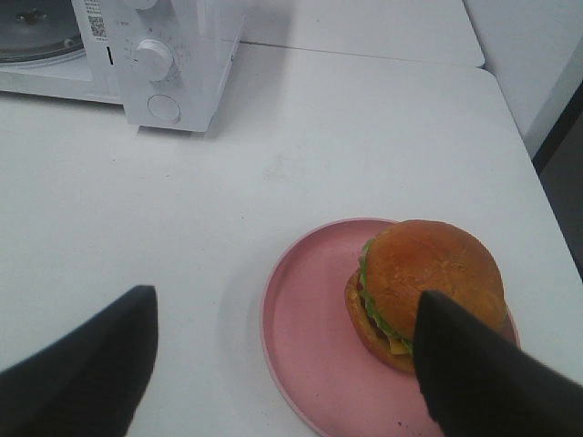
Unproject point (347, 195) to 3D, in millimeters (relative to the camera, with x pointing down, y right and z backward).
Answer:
(-6, 61, -492)

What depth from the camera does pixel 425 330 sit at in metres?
0.116

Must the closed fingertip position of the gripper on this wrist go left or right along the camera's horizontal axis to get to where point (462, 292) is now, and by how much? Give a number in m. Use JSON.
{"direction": "right", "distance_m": 0.114}

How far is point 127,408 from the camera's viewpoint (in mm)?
98

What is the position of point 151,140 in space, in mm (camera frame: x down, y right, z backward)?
(-71, -164, -535)

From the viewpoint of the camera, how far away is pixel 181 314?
15.21 inches

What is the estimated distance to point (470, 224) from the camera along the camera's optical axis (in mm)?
475

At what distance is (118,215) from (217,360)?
0.609ft

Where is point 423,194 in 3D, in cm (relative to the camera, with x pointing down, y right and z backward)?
(-0.8, 14.4, -50.1)

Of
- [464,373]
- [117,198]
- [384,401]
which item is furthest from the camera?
[117,198]

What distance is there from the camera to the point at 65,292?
395 mm

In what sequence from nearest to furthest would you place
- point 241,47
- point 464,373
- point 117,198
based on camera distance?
point 464,373 → point 117,198 → point 241,47

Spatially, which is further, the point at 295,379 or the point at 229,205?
the point at 229,205

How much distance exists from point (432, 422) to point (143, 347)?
0.961ft

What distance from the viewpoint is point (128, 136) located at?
53.8cm

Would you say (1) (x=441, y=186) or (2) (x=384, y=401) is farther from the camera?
(1) (x=441, y=186)

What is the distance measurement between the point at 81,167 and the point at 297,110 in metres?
0.266

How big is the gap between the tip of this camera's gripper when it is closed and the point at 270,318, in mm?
262

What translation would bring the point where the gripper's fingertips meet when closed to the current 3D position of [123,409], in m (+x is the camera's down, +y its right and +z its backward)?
(0.012, -0.035, 0.025)

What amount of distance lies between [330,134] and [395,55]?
223mm

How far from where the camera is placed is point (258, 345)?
372mm

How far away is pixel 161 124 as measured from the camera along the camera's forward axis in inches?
20.60

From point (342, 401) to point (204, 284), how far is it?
154 mm

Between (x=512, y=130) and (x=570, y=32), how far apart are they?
0.127 m

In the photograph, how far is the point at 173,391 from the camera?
344 millimetres

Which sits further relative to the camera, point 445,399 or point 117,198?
point 117,198

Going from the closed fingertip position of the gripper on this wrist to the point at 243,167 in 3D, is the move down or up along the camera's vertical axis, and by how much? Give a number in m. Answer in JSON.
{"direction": "up", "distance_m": 0.069}
